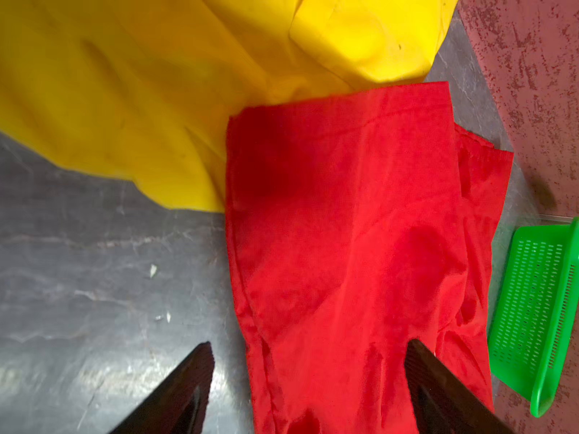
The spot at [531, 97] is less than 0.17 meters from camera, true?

no

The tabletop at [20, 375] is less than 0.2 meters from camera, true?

yes

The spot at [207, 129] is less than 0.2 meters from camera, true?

yes

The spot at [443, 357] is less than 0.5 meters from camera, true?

yes

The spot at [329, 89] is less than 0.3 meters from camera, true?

yes

